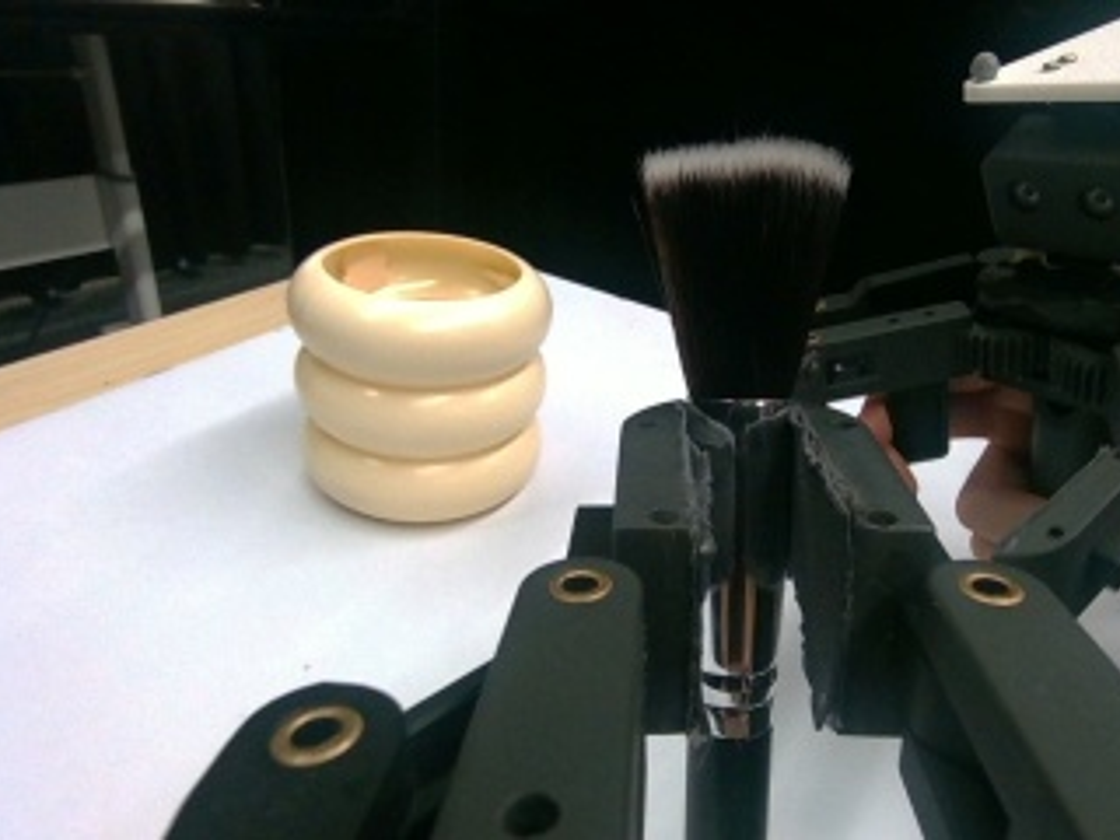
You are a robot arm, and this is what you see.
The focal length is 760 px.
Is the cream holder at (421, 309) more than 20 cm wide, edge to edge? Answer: No
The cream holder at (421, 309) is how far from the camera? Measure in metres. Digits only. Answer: 0.270
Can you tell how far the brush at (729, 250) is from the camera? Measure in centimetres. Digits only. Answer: 8.4
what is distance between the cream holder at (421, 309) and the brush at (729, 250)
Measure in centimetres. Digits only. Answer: 21.0
